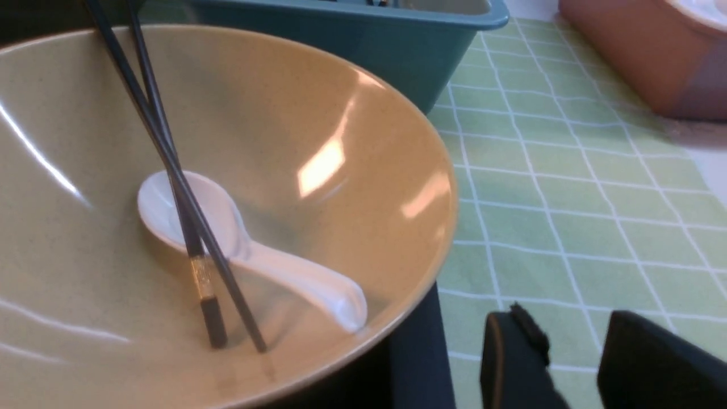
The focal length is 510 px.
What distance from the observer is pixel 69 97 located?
26.7 centimetres

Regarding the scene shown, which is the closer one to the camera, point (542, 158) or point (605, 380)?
point (605, 380)

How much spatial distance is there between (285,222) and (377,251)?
70 mm

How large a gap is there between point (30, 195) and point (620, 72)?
0.508 m

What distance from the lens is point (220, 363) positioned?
0.755 feet

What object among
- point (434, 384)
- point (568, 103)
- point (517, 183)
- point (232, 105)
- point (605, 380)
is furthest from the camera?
point (568, 103)

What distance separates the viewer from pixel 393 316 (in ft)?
0.562

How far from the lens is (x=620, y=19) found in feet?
1.669

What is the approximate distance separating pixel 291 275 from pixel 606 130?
32.1 centimetres

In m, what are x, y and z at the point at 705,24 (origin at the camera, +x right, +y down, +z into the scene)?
(0.264, -0.151, 0.411)

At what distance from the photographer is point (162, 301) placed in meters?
0.253

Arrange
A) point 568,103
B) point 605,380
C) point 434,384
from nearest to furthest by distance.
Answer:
point 605,380, point 434,384, point 568,103

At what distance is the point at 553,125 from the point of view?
430mm

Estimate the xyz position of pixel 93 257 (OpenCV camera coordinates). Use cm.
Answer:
(-13.9, 2.1, 25.7)

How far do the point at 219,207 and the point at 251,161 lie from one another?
3.7 centimetres

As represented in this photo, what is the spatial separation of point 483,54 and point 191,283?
1.229ft

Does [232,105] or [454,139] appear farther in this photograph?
[454,139]

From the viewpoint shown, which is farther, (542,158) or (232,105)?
(542,158)

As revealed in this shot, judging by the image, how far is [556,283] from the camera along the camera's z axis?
30.2 centimetres

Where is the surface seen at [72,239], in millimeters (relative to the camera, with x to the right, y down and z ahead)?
(-148, 13, 255)

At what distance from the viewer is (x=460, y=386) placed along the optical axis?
24.5 centimetres

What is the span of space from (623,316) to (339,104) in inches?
8.30

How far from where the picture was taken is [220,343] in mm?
238
